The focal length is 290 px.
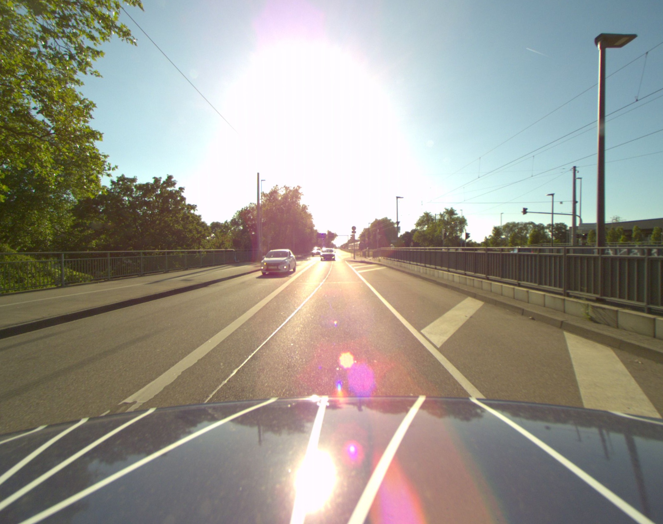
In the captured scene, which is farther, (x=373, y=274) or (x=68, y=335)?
(x=373, y=274)

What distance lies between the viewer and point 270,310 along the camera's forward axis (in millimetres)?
7750

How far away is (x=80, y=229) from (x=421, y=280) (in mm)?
30587

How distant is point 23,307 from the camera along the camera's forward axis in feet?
25.3

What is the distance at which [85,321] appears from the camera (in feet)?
22.9

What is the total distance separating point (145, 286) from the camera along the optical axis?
1196 cm

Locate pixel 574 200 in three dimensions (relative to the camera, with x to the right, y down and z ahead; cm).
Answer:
(3123, -789, 3755)

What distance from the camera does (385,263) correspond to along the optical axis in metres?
22.7

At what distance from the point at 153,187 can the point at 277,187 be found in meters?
26.7

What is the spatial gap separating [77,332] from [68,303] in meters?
3.27

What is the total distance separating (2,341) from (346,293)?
8.27 meters

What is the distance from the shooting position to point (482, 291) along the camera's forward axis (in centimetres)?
849

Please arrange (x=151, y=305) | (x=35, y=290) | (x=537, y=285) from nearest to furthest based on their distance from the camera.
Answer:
(x=537, y=285)
(x=151, y=305)
(x=35, y=290)

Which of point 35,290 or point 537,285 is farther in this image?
point 35,290

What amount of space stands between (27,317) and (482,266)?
12.0 metres

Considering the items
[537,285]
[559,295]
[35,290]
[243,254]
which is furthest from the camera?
[243,254]

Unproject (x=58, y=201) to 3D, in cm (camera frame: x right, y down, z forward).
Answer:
(-2681, -588, 2734)

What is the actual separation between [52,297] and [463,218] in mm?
75569

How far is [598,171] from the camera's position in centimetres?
496

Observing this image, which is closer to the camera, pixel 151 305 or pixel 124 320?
pixel 124 320

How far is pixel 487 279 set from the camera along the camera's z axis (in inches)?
333

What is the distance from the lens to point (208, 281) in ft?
45.1

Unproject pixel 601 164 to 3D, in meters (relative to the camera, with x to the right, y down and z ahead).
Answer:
(4.66, -1.68, 5.03)
